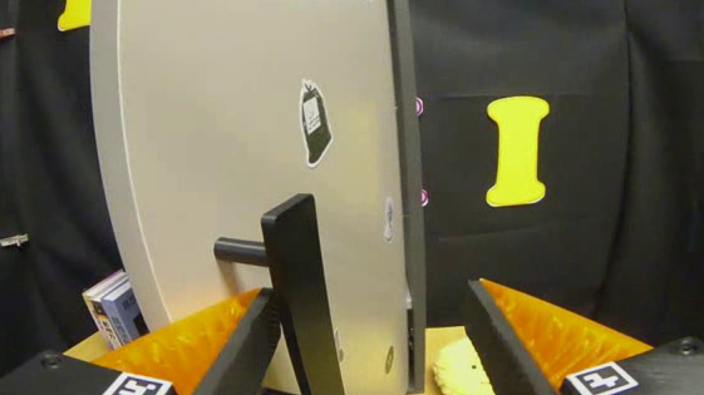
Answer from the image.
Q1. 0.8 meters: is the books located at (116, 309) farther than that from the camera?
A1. no

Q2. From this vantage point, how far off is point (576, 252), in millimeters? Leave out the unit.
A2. 991

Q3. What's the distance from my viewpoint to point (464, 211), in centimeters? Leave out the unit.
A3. 98.3

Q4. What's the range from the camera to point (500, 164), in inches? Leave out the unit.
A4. 37.0

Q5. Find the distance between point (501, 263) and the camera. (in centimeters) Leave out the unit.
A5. 101.9

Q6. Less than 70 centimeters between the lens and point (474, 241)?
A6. no

